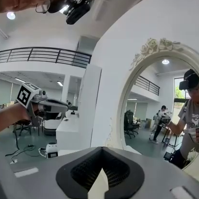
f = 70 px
Estimate the camera's range to the spot at (48, 76). Answer in feet. Round it. Spell it out. eleven feet
Need the farther of the spot at (61, 119) and the spot at (87, 124) from the camera. the spot at (61, 119)
Given 7 feet, is the spot at (92, 125) nearer the camera than that? yes
Estimate depth: the spot at (97, 88). Answer in feet. Round it. Spell it out. four feet
